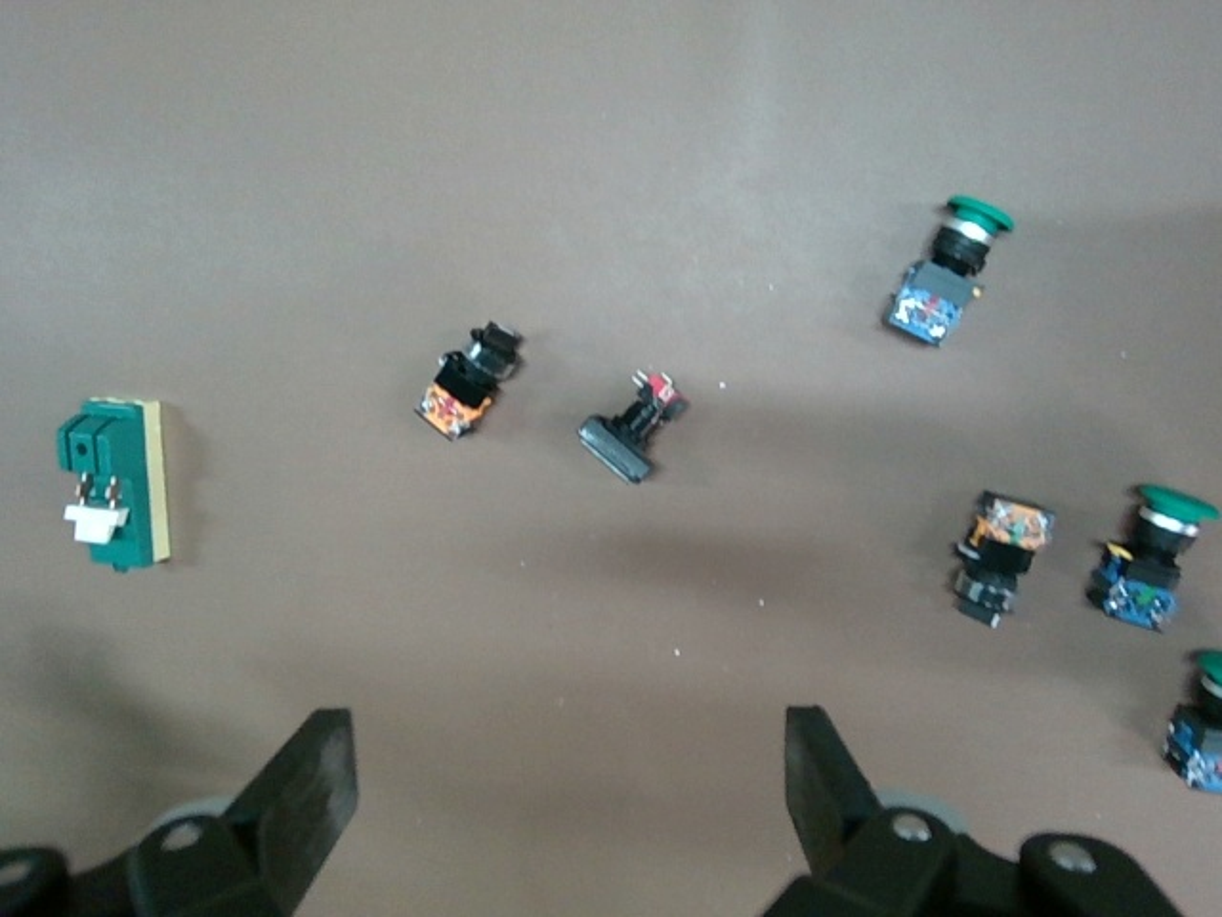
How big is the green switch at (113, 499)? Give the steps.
True span ≈ 12.5 cm
Opposite edges: (107, 400), (118, 570)
Apparent span = √((118 - 107)² + (570 - 400)²) = 170 px
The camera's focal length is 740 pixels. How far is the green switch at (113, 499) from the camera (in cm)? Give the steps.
Distance = focal length · true span / apparent span = 740 · 12.5 / 170 = 54.4 cm
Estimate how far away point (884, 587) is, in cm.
47.3
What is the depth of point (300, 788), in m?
0.12
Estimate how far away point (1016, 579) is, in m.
0.44
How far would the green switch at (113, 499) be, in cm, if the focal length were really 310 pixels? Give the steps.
Distance = focal length · true span / apparent span = 310 · 12.5 / 170 = 22.8 cm
